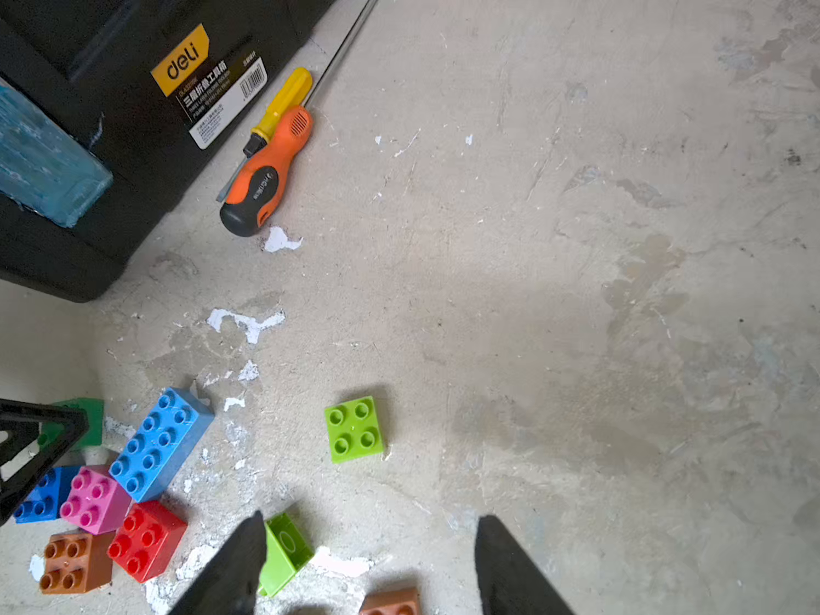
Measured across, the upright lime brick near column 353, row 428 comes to 0.032 m.
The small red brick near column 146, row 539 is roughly 0.035 m across.
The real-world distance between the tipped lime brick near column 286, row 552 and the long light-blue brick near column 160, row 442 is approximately 0.107 m.
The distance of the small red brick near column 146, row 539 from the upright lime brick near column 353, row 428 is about 0.143 m.
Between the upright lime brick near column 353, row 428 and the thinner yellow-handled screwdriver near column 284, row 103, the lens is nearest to the upright lime brick.
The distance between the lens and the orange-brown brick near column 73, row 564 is 0.233 m.
